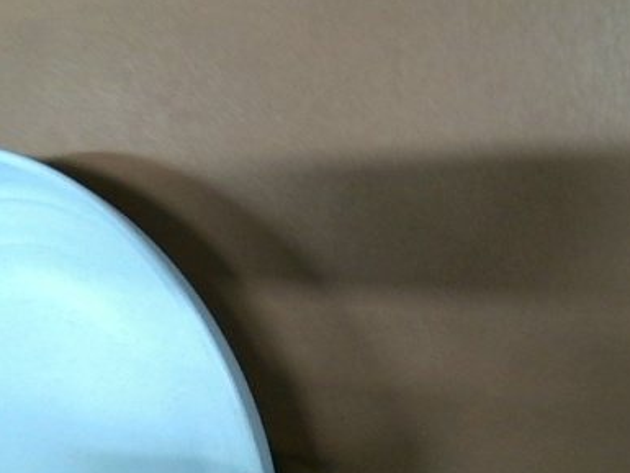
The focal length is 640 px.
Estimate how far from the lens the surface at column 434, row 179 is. 14.0 cm
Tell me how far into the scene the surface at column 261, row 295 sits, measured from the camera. 16.2 cm
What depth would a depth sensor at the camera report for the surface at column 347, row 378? 15.5 cm
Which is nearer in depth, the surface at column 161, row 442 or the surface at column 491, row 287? the surface at column 491, row 287
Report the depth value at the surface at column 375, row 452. 15.4 cm
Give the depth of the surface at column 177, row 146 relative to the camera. 16.7 cm
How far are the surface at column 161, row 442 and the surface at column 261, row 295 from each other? 5.3 cm
